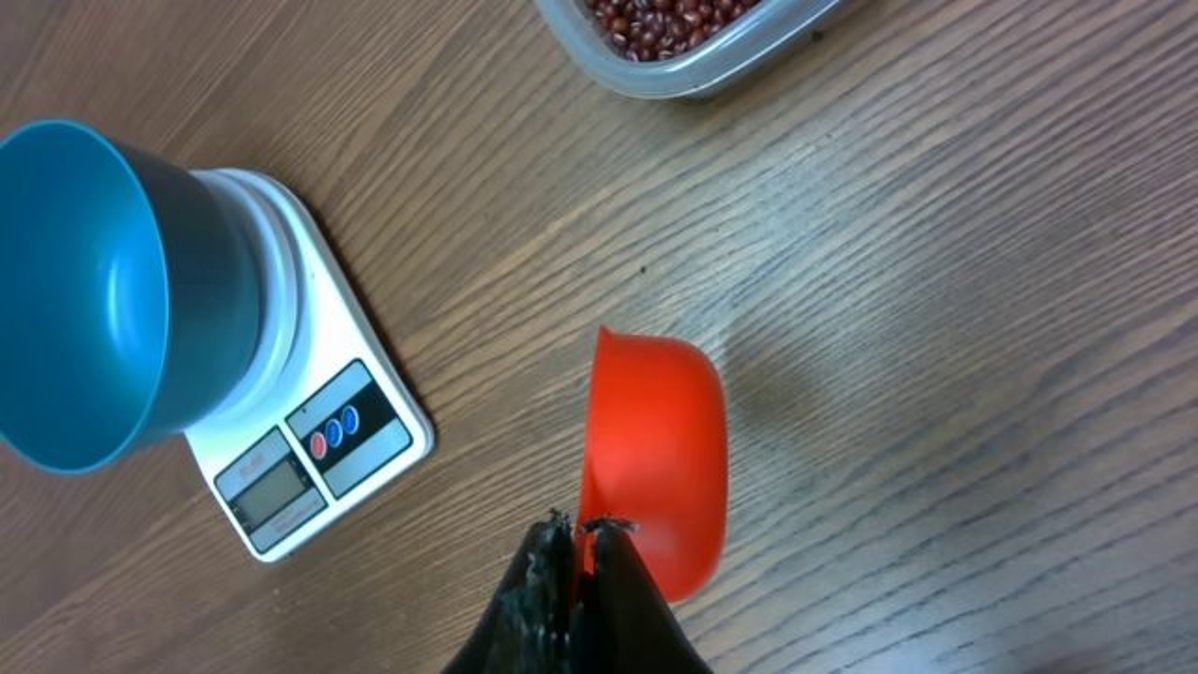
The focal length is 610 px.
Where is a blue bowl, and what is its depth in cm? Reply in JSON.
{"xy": [131, 302], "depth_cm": 36.1}
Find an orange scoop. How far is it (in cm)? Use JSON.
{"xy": [656, 465], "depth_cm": 13.3}
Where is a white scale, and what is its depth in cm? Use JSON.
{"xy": [319, 429], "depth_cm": 33.8}
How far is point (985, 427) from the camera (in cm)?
23.7
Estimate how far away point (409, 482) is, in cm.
34.1
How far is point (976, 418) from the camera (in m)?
0.238
